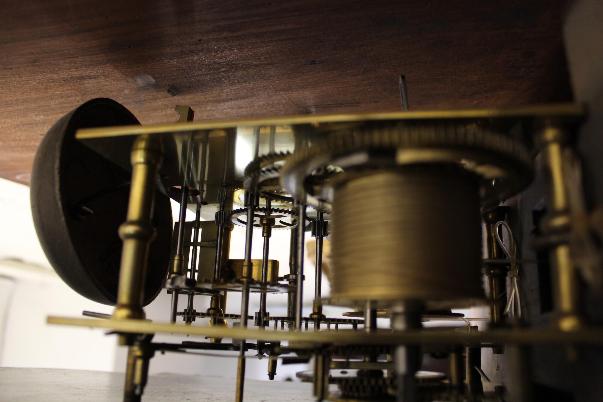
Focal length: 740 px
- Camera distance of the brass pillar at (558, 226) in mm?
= 207
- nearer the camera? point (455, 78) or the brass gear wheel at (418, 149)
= brass gear wheel at (418, 149)
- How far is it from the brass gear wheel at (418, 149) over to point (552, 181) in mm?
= 40
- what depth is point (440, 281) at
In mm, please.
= 217
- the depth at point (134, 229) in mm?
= 239
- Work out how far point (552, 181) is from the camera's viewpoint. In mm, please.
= 213
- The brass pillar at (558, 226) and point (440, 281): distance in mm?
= 37
